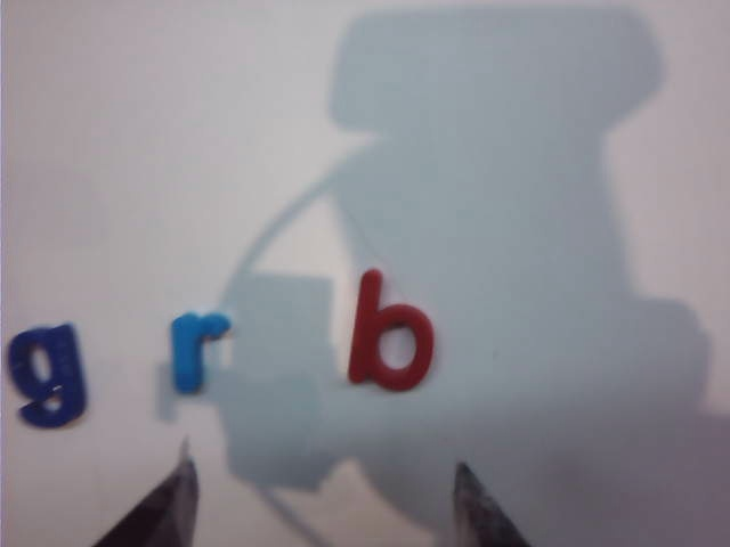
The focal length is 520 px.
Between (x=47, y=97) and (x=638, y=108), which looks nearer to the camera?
(x=638, y=108)

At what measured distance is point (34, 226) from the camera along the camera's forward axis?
0.552 ft

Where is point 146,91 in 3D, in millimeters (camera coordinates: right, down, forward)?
(-68, -54, 157)

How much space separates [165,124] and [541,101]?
0.355ft

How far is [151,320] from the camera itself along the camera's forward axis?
164 mm

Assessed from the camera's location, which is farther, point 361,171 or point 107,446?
point 107,446

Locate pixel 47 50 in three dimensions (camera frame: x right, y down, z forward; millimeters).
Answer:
(-101, -69, 162)

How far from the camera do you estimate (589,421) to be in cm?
14.3

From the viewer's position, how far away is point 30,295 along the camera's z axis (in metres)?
0.171

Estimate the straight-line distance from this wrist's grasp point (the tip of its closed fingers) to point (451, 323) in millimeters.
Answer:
64

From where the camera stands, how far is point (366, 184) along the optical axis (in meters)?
0.147

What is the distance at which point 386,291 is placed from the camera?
0.490 feet

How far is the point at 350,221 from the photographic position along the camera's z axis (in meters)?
0.149

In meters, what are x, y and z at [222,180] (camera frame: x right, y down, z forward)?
(-0.044, -0.027, 0.155)

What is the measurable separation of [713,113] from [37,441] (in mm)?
226

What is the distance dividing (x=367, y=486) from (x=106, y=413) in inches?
3.48

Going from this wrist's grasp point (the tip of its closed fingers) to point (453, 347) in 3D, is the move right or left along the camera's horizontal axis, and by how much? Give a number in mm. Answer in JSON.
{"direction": "right", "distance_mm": 32}

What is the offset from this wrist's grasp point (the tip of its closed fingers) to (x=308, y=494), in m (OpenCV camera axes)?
(-0.010, 0.031, 0.064)

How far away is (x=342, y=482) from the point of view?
0.158 meters

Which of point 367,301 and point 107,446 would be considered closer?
point 367,301

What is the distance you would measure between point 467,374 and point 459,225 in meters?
0.042

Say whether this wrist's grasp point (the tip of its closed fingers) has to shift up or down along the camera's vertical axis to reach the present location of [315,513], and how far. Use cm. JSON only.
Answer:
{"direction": "down", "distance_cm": 3.7}

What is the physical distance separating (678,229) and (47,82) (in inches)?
7.43

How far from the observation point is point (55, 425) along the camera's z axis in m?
0.171

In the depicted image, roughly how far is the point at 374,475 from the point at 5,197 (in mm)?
148
